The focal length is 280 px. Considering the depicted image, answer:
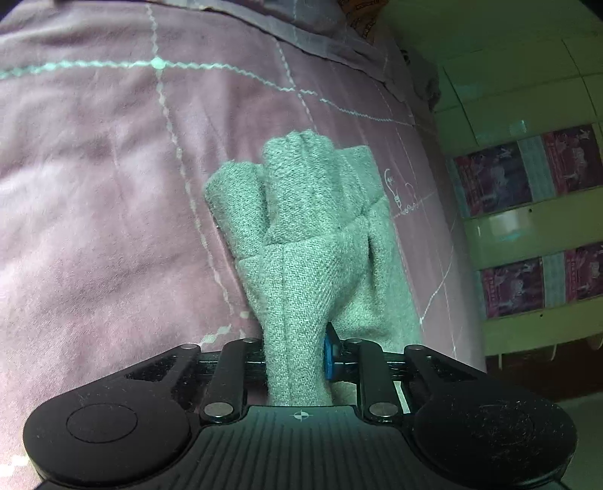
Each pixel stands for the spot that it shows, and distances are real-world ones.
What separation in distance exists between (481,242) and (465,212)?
0.734ft

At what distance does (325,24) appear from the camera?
0.265m

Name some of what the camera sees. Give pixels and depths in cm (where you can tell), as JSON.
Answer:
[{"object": "ribbed cuff", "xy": [298, 181]}, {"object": "grey pants", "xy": [302, 241], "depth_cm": 12.0}]

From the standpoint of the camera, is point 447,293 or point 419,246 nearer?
point 419,246

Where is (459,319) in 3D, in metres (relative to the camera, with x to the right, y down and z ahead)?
(0.318, 0.115, 0.492)

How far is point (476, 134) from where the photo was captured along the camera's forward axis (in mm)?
1273

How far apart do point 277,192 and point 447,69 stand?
1.741 m

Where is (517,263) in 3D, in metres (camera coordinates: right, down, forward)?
(1.373, 0.010, 1.401)

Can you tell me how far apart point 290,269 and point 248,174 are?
1.82 inches

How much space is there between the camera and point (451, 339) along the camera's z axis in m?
0.413

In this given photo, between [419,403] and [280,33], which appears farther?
[280,33]

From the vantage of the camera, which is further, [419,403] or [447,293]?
[447,293]

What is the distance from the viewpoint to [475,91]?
3.804ft

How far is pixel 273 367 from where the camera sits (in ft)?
0.339

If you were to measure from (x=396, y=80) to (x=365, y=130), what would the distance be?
1.003 feet

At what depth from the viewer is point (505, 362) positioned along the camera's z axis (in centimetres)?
203.3

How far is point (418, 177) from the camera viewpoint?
0.415 meters

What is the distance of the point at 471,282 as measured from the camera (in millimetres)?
889
